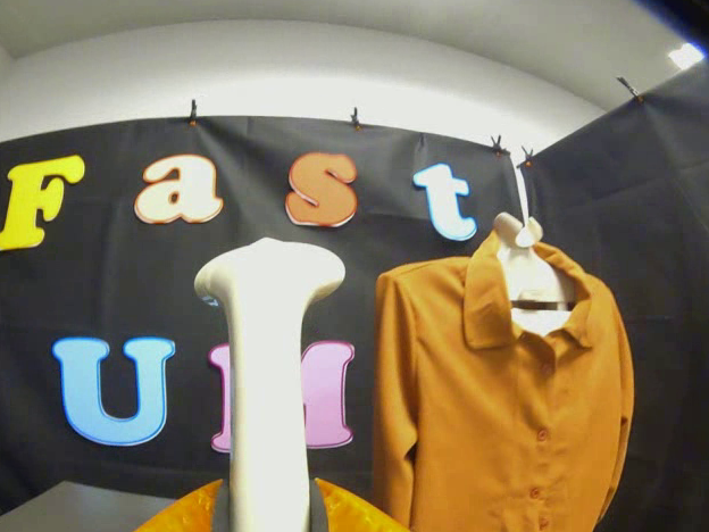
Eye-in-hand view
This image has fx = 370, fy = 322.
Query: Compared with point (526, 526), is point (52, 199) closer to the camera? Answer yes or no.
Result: no
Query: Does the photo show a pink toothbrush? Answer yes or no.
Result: no
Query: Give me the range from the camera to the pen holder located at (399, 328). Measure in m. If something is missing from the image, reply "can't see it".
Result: can't see it
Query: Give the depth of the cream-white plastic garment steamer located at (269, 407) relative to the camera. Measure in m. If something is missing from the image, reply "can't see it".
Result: 0.121 m
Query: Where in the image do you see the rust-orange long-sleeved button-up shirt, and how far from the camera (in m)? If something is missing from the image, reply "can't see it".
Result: (502, 407), 0.372 m
